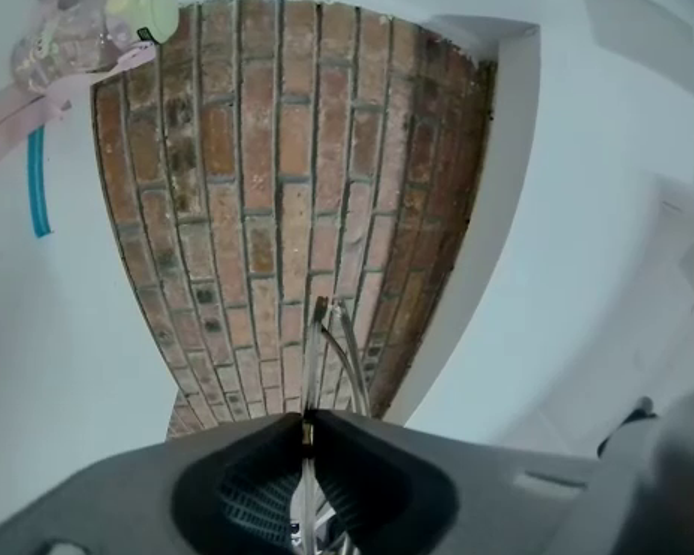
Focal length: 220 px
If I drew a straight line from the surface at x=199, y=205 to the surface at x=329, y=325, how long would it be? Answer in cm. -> 38.5
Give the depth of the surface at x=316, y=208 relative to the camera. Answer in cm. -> 38.7
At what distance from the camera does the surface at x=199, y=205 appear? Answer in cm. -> 31.2
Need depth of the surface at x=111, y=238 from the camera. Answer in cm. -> 26.2
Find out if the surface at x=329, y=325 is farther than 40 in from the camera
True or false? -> False.
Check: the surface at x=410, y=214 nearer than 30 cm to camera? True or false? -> False.
